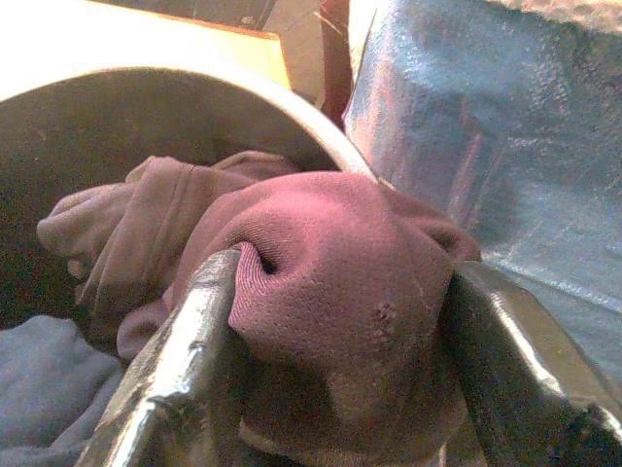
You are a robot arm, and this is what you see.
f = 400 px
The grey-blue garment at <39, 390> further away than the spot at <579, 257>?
No.
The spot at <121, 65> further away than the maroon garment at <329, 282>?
Yes.
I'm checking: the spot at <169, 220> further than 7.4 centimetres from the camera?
Yes.
